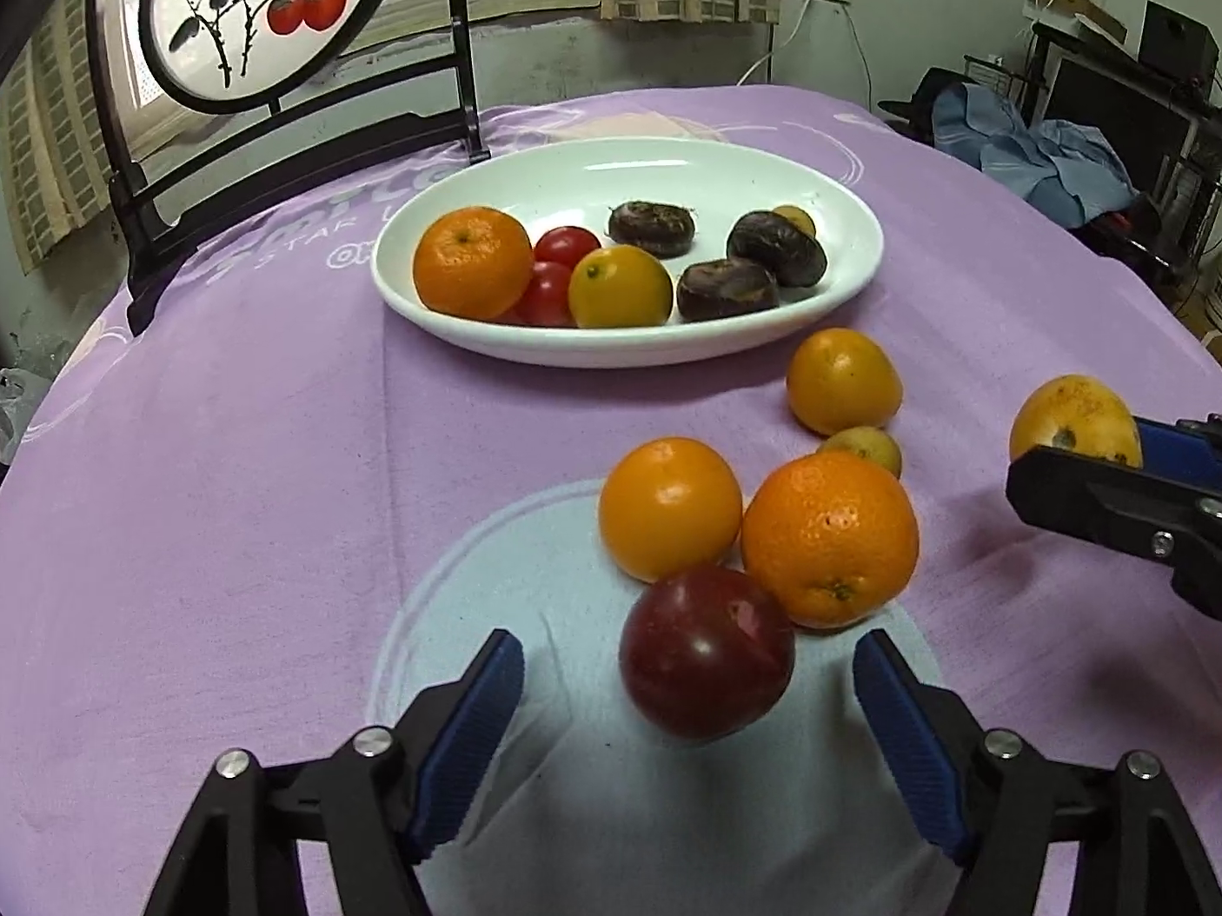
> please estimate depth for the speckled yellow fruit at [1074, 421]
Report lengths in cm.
About 9.8cm.
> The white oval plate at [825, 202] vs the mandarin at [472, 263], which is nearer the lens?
The mandarin.
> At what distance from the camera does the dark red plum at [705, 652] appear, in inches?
About 4.0in.
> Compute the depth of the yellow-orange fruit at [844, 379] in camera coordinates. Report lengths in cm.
About 16.2cm.
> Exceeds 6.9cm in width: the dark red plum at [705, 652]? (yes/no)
No.
